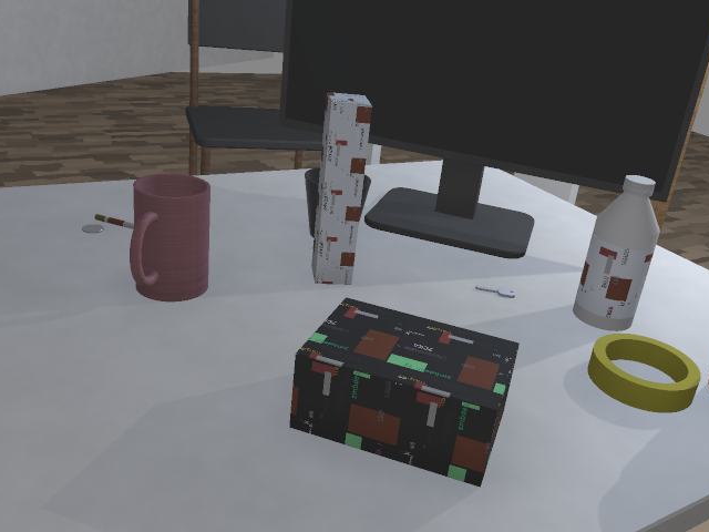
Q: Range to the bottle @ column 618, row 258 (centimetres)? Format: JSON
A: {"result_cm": 72.4}
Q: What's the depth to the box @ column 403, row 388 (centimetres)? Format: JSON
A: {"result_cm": 50.7}
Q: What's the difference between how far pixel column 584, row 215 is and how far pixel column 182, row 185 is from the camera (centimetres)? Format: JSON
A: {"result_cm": 35.9}
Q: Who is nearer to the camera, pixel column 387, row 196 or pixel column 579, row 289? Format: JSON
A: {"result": "pixel column 579, row 289"}
